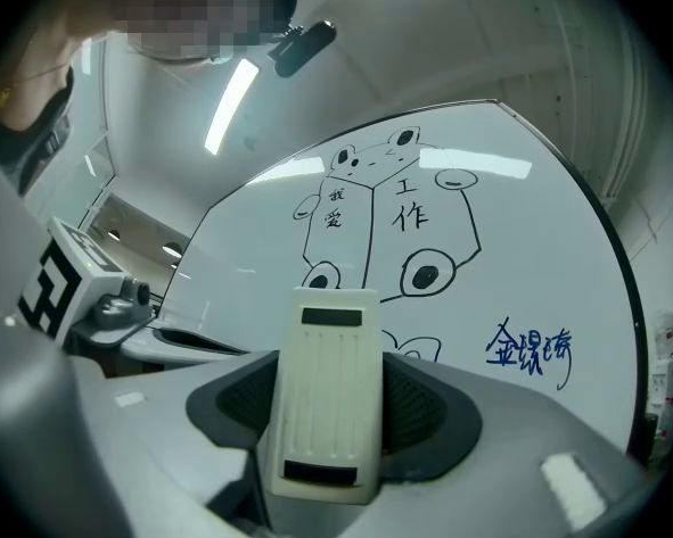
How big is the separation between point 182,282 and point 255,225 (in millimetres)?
402

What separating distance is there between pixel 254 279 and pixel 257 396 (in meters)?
0.23

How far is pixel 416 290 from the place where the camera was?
0.477ft

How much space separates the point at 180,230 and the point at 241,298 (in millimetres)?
3061

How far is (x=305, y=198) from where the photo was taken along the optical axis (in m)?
0.30

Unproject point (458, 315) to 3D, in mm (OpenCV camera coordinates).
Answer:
(99, 38, 120)

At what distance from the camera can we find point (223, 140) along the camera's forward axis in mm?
1454

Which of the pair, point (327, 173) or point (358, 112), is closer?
point (327, 173)

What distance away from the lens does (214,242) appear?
0.46 m

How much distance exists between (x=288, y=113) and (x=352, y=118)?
659mm

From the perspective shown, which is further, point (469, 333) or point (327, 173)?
point (327, 173)

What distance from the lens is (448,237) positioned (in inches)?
5.98

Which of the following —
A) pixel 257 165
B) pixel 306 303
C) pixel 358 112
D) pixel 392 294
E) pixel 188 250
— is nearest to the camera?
pixel 306 303

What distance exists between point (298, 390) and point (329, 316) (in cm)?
4.0

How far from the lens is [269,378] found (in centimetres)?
7.2

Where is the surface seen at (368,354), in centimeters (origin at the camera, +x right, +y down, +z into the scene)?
(1.6, 4.2, 7.9)

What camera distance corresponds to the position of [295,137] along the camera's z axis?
157.2cm

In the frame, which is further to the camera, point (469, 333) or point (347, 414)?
point (469, 333)

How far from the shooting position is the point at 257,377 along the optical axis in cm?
6.4

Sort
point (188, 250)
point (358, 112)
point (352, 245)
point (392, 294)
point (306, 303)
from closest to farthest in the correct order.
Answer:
point (306, 303), point (392, 294), point (352, 245), point (188, 250), point (358, 112)

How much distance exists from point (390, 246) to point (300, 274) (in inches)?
4.62

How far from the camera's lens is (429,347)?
0.394ft

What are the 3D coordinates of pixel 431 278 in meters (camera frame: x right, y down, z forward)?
(0.085, 0.008, 0.144)
